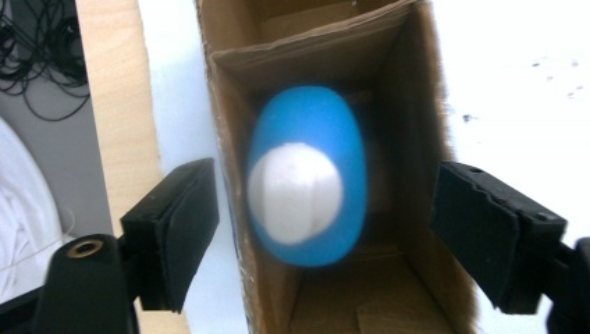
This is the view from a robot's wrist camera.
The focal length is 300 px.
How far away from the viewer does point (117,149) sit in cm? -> That's 34.4 cm.
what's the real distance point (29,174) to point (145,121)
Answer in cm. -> Roughly 111.9 cm in a straight line.
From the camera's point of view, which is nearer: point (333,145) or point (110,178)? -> Point (333,145).
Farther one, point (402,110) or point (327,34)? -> Probably point (402,110).
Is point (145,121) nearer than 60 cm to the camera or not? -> Yes
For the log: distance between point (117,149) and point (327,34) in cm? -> 30.4 cm or so.
